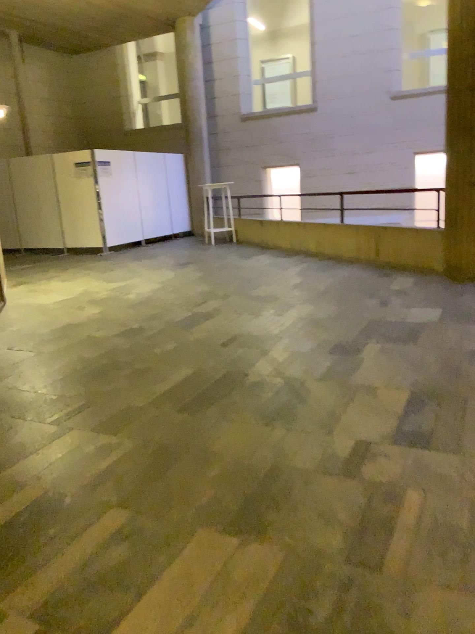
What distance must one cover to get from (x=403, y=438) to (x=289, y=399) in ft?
2.16

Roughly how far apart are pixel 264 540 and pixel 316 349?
191cm

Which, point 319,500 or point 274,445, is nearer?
point 319,500

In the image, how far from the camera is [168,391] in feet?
9.51

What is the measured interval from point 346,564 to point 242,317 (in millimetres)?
2930

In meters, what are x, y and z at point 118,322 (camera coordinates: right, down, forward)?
(-1.00, 0.10, 4.48)

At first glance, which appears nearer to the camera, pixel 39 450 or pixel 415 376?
pixel 39 450

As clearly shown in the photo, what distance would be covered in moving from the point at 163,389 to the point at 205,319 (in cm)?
145

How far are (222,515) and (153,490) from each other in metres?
0.31

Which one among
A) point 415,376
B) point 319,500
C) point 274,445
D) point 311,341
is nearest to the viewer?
point 319,500

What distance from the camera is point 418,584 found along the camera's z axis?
1.40 meters

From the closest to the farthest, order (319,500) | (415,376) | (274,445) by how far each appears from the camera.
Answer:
(319,500) → (274,445) → (415,376)

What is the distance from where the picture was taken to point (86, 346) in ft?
12.7

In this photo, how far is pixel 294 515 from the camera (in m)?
1.73

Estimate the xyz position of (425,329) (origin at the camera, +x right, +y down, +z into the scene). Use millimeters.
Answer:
(1332, 136, 3701)

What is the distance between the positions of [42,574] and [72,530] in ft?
0.67

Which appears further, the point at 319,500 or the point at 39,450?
the point at 39,450

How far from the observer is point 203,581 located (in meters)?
1.46

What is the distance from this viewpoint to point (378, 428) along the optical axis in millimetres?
2289

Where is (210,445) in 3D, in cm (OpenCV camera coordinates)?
(-11, 58, 224)

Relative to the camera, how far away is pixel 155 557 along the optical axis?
1573mm

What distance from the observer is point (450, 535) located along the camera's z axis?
1.59 meters

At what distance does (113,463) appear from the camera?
2.15 metres
